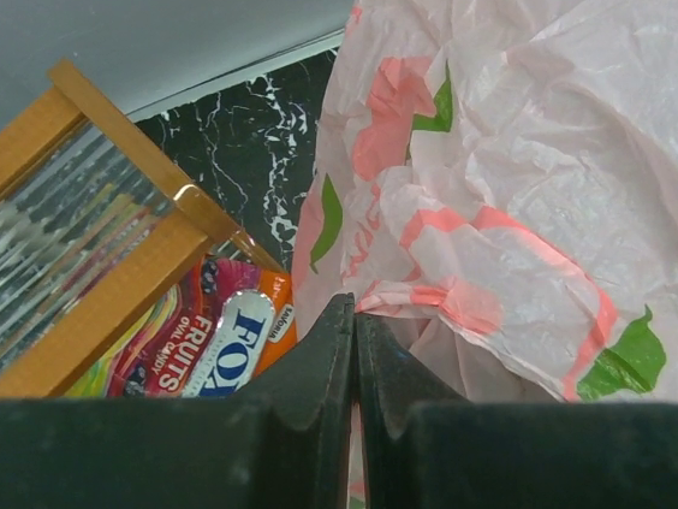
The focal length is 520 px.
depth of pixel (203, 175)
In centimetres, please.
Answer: around 53.9 cm
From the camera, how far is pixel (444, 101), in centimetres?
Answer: around 15.4 cm
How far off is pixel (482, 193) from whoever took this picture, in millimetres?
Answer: around 137 mm
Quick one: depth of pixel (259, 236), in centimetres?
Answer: around 51.5 cm
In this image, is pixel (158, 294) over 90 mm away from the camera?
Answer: yes
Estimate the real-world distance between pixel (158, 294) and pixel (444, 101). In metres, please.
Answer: around 0.128 m
